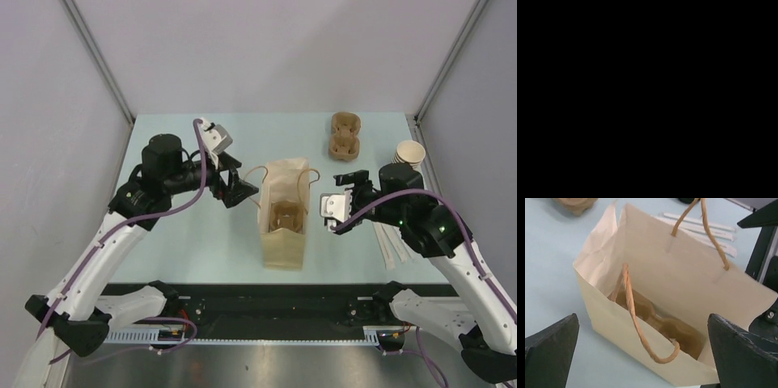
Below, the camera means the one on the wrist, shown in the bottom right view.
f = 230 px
The cardboard cup tray at 681,335 lies roughly 12.4 inches from the fingertips.
